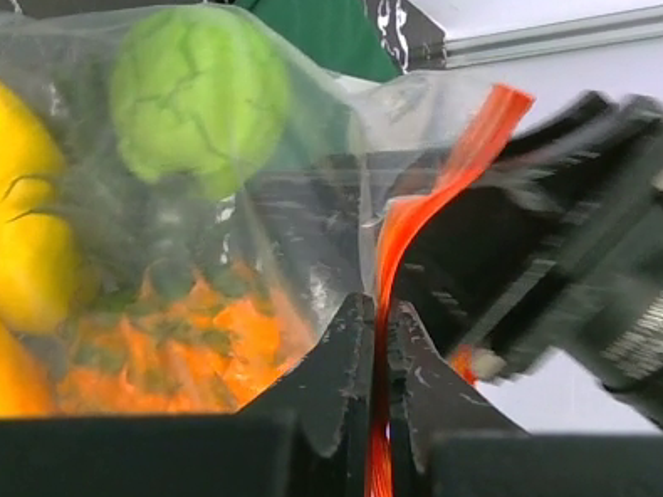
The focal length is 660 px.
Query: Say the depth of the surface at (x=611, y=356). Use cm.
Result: approx. 20.3 cm
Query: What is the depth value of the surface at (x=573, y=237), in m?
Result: approx. 0.170 m
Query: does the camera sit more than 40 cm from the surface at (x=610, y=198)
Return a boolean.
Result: false
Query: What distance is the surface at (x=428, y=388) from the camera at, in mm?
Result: approx. 92 mm
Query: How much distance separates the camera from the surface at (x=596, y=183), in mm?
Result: approx. 170 mm
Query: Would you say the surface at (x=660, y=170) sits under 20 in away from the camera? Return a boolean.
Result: true
